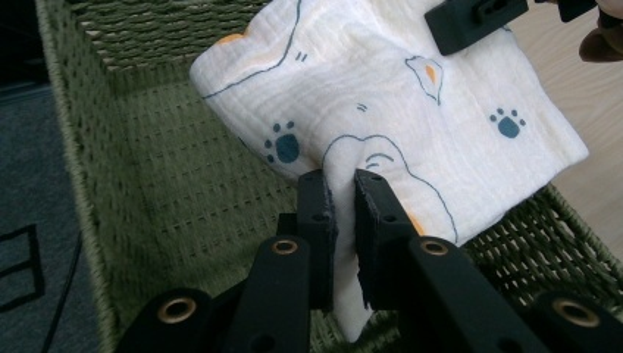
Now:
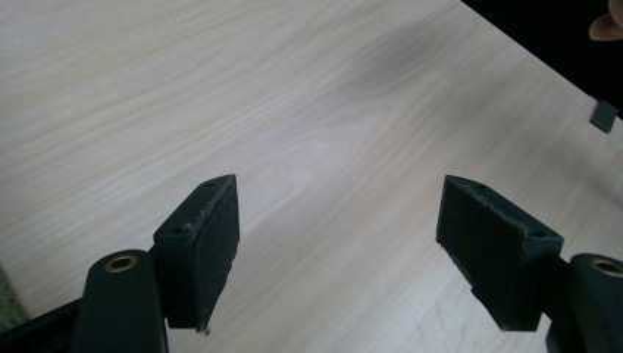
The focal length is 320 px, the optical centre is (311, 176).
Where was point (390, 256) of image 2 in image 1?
[600, 194]
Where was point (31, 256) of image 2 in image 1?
hidden
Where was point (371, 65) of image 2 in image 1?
[577, 77]
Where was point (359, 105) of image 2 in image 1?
[572, 102]
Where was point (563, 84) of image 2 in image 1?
out of view
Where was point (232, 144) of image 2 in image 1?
hidden
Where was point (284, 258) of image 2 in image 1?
hidden
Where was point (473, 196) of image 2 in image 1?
on the gripper
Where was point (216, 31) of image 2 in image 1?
hidden
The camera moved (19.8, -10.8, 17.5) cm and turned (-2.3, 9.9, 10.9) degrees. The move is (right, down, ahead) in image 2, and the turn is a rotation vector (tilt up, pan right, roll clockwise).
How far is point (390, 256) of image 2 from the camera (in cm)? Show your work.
Match in image 1: (600, 194)
Lens distortion: small
Corrected for the turn = (600, 194) rotated by (2.3, -9.9, -10.9) degrees = (510, 136)
Parallax in x = 510 - 390 = 120 px
Pixels from centre = 510 - 311 = 199 px
Depth = (focal length · move right - pixels from centre · move ahead) / parallax = (320 · 19.8 - 199 · 17.5) / 120 = (6336 - 3482.5) / 120 = 2853.5 / 120 = 23.8 cm
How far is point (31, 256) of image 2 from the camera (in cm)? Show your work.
Match in image 1: hidden, so can't triangulate
Depth ≈ 18.8 cm
